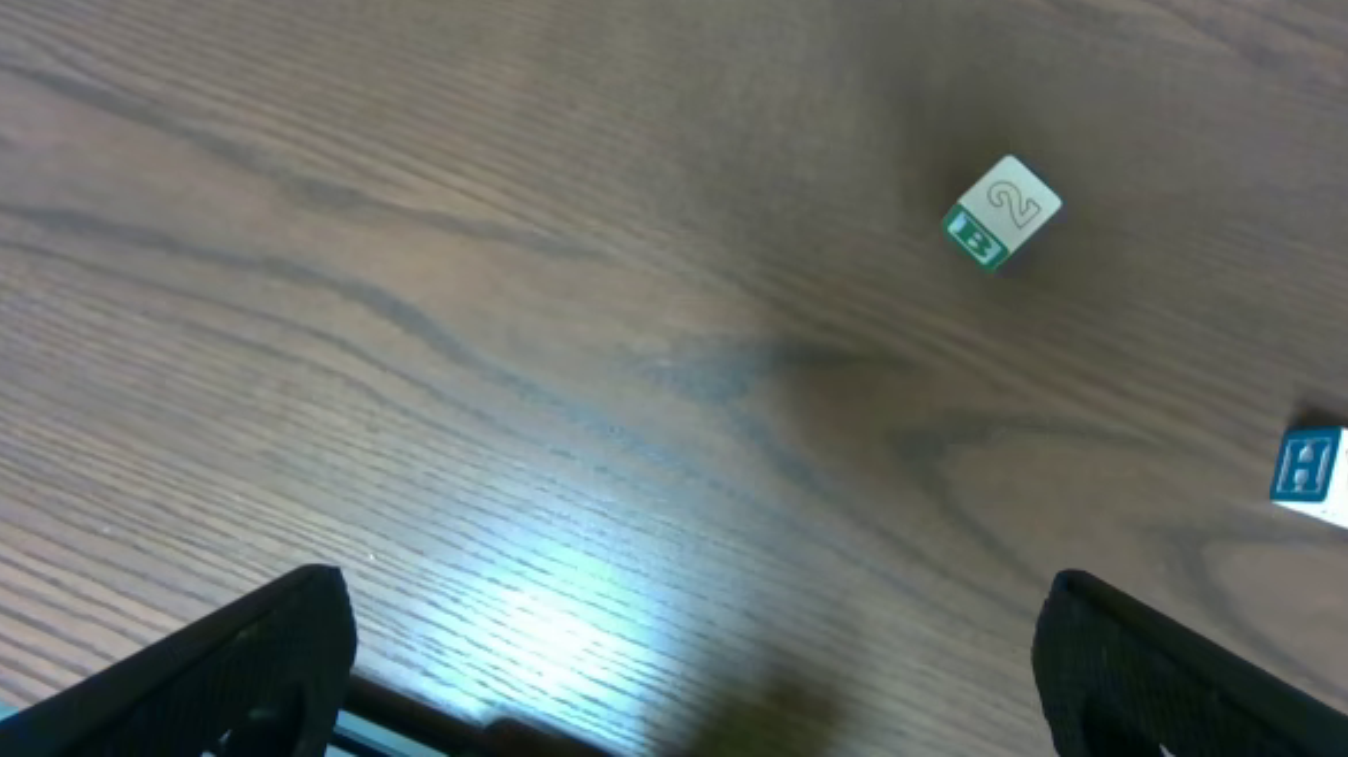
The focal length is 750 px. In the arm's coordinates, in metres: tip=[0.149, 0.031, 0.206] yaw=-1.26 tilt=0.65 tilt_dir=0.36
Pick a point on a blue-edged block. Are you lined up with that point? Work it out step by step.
Blue-edged block: at (1344, 477)
Spot straight below the gripper: (704, 526)
Offset right in the image ≈ 0.233 m
Offset up in the image ≈ 0.021 m
Image right, in the arm's axes = (cos(yaw), sin(yaw)) = (cos(-1.26), sin(-1.26)) = (0.306, -0.952)
Image up, in the arm's axes = (-sin(yaw), cos(yaw)) = (0.952, 0.306)
Move = offset right × image right + offset up × image up = 0.233 × (0.306, -0.952) + 0.021 × (0.952, 0.306) = (0.091, -0.215) m
Target = tip + move = (0.149, 0.031) + (0.091, -0.215) = (0.240, -0.184) m
Distance to move = √(0.091² + (-0.215)²) = 0.233 m
Lined up (within 0.02 m)? 0.233 ≥ 0.02, so no
